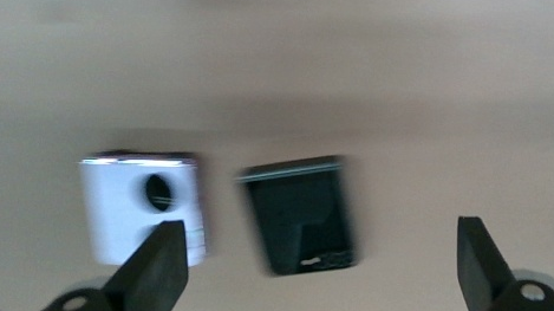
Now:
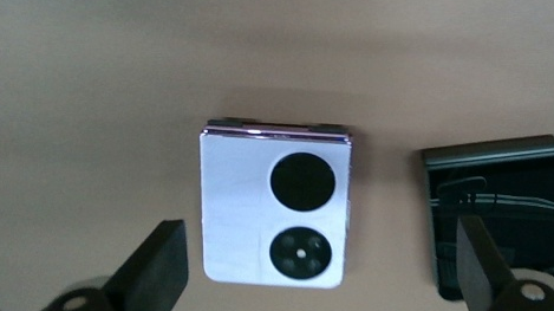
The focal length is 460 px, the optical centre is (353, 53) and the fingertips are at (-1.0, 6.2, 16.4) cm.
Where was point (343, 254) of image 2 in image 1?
[195, 242]
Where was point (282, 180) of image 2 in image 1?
[144, 192]
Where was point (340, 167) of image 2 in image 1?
[184, 182]
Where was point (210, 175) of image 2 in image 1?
[90, 190]
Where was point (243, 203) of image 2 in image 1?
[118, 209]
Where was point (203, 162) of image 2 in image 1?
[84, 180]
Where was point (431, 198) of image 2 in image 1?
[253, 201]
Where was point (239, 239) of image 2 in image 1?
[118, 234]
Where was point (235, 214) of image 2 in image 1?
[113, 216]
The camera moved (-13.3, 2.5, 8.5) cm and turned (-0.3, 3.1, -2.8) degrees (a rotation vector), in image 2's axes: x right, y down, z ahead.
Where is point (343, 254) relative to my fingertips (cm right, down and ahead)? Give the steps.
Match in image 1: (195, 242)
Lens distortion: small
With the camera's turn undone = (195, 242) rotated by (0.3, -3.1, 2.8) degrees = (158, 234)
Disparity in x = 158 - 343 = -185 px
Pixels from centre = 158 - 353 = -195 px
Depth = (focal length * move right - pixels from centre * move ahead) / disparity = (460 * (-13.3) - (-195) * 8.5) / (-185) = (-6118 - (-1657.5)) / (-185) = -4460.5 / (-185) = 24.1 cm
Right of the camera = (x - centre x) * depth / focal length = (343 - 353) * 24.1 / 460 = -0.5 cm
Down from the camera = (y - centre y) * depth / focal length = (254 - 53) * 24.1 / 460 = 10.5 cm
From the fingertips = (right, down, depth) - fingertips = (-0.5, 10.5, 24.1) - (-1.0, 6.2, 16.4) = (0.5, 4.3, 7.7) cm
Between the fingers? no
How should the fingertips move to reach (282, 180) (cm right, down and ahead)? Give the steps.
Match in image 1: (144, 192)
Lens distortion: small
With the camera's turn undone = (144, 192) rotated by (0.3, -3.1, 2.8) degrees = (107, 182)
Disparity in x = 107 - 282 = -175 px
Pixels from centre = 107 - 353 = -246 px
Depth = (focal length * move right - pixels from centre * move ahead) / disparity = (460 * (-13.3) - (-246) * 8.5) / (-175) = (-6118 - (-2091)) / (-175) = -4027 / (-175) = 23.0 cm
Right of the camera = (x - centre x) * depth / focal length = (282 - 353) * 23.0 / 460 = -3.5 cm
Down from the camera = (y - centre y) * depth / focal length = (180 - 53) * 23.0 / 460 = 6.3 cm
From the fingertips = (right, down, depth) - fingertips = (-3.5, 6.3, 23.0) - (-1.0, 6.2, 16.4) = (-2.5, 0.1, 6.6) cm
Between the fingers? no
